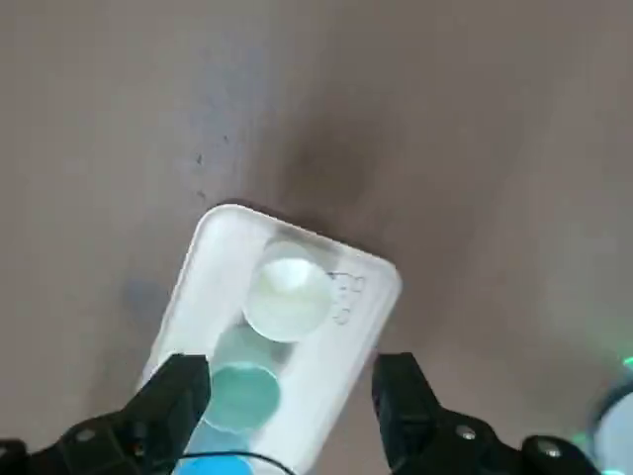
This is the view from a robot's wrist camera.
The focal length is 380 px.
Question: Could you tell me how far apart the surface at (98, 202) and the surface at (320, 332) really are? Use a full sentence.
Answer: The segment joining the surface at (98, 202) and the surface at (320, 332) has a length of 0.262 m.

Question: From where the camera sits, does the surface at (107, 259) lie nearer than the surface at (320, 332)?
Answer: Yes.

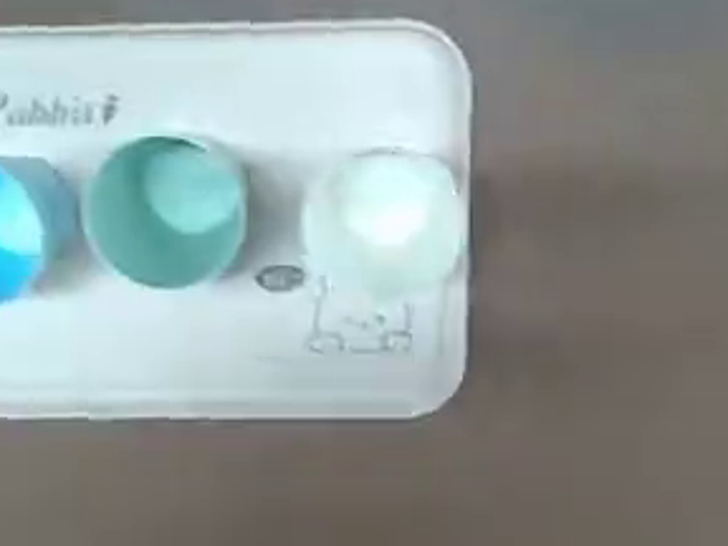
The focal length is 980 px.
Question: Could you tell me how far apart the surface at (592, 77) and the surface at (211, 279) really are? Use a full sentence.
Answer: The segment joining the surface at (592, 77) and the surface at (211, 279) has a length of 0.238 m.

